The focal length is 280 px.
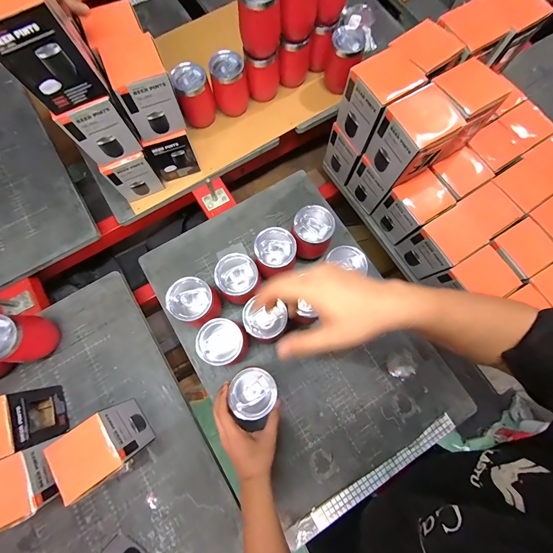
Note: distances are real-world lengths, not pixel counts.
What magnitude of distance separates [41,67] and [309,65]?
23.99 inches

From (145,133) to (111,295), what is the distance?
0.339 metres

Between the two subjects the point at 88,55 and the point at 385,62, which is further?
the point at 385,62

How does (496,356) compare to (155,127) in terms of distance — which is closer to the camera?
(496,356)

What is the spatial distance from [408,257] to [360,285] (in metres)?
0.363

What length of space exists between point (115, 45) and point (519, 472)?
761mm

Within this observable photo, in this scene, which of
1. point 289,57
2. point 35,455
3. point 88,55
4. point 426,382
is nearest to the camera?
point 88,55

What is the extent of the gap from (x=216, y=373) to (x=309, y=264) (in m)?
0.300

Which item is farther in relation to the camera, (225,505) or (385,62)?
(225,505)

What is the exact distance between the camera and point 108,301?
1.932 ft

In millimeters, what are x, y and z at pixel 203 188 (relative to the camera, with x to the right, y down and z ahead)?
(-181, -218, 686)

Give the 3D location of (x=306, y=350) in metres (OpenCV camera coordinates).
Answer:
(0.032, 0.079, 0.292)

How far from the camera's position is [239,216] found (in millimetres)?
641

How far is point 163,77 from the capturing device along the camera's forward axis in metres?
0.454

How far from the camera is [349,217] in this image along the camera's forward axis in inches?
34.00

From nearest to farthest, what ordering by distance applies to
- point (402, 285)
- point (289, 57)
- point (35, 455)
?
point (402, 285) → point (35, 455) → point (289, 57)

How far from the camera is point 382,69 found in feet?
1.446

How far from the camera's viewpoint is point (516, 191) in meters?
0.528

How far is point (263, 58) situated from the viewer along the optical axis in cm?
62.2

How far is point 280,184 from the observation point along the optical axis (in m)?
0.650

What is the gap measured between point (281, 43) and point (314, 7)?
0.090 metres

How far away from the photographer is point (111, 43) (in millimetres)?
458

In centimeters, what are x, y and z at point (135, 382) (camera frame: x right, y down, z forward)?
(-28.5, 21.4, 55.6)
